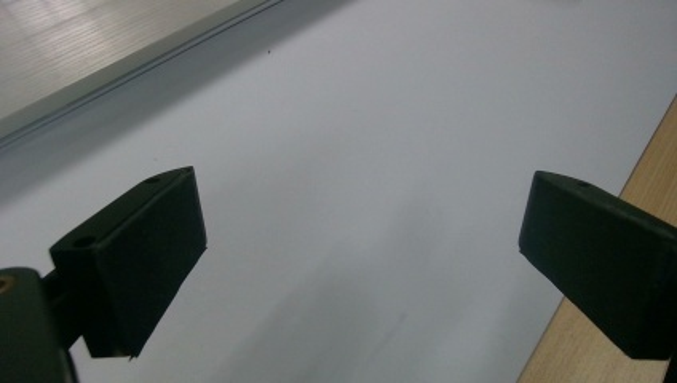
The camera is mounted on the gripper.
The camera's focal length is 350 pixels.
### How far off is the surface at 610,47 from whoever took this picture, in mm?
roughly 240 millimetres

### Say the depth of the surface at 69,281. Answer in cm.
roughly 6.2 centimetres

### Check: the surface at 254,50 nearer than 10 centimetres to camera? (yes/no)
no

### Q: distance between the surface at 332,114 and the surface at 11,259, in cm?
roughly 16.8 centimetres

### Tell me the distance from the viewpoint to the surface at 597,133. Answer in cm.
roughly 19.5 centimetres

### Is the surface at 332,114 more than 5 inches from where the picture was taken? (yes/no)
yes

